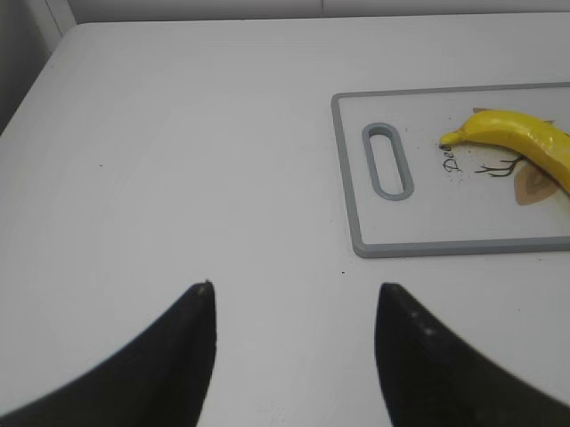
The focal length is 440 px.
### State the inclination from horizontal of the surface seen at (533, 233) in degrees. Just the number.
1

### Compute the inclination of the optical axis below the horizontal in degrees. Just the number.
52

